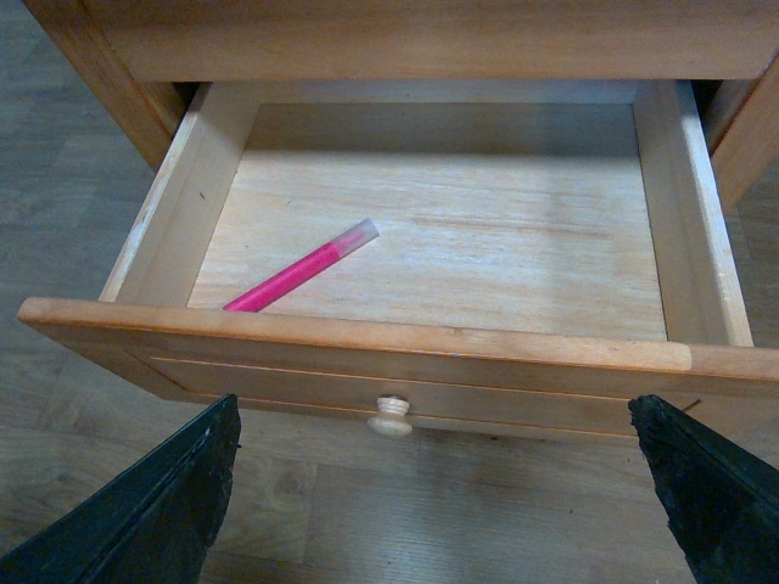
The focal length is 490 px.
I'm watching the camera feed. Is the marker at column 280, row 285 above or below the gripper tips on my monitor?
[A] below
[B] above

B

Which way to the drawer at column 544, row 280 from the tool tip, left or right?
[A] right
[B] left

A

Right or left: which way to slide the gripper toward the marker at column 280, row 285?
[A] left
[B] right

A

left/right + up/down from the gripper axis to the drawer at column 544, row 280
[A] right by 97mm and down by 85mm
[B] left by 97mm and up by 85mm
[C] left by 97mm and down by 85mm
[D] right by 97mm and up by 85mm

A

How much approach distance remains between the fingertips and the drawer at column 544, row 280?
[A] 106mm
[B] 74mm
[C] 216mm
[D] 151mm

C

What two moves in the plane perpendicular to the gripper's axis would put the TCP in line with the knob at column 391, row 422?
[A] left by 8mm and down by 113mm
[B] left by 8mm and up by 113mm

A

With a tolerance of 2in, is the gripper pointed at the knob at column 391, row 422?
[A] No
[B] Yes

A

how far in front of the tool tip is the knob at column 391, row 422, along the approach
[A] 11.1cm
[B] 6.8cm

A

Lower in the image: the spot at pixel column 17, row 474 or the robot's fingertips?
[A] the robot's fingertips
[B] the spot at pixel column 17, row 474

B

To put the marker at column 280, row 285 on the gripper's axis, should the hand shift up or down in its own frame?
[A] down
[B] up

A

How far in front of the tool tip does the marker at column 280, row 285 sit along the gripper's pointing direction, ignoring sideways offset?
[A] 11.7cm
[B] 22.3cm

B

